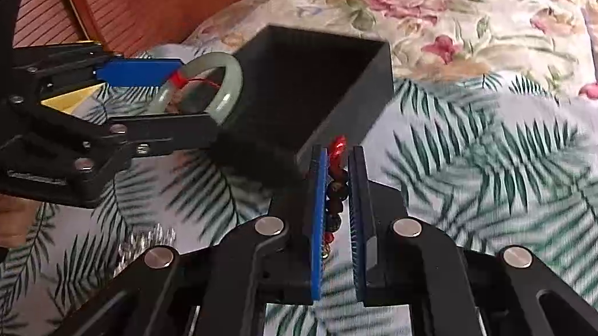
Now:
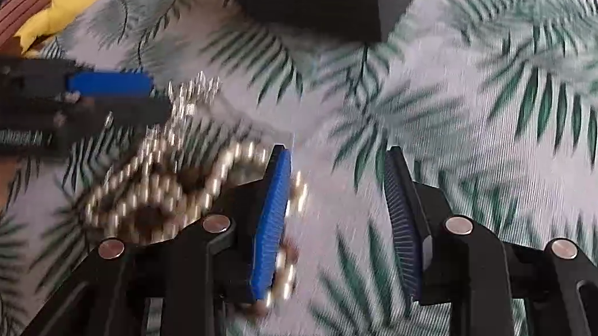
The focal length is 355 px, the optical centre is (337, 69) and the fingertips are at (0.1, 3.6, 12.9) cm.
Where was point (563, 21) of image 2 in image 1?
[520, 164]
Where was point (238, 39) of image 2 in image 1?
[196, 181]
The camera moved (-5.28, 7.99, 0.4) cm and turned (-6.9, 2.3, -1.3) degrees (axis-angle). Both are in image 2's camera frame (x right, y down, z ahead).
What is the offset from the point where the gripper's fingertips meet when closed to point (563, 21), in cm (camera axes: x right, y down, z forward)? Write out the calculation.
Same point in image 1: (520, 164)
Lens distortion: too large to triangulate
Estimated depth ≈ 22.9 cm
Right of the camera ≈ 17.2 cm
Down from the camera ≈ -3.7 cm
From the fingertips = (right, down, depth) − fingertips = (17.2, -3.7, 22.9) − (0.1, 3.6, 12.9) = (17.1, -7.3, 10.0) cm
Would the fingertips close on that exact spot? no
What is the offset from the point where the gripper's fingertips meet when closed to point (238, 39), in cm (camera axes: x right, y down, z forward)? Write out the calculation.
Same point in image 1: (196, 181)
Lens distortion: too large to triangulate
Estimated depth ≈ 26.5 cm
Right of the camera ≈ -7.6 cm
Down from the camera ≈ -2.3 cm
From the fingertips = (right, down, depth) − fingertips = (-7.6, -2.3, 26.5) − (0.1, 3.6, 12.9) = (-7.7, -5.9, 13.6) cm
Would the fingertips close on that exact spot? no
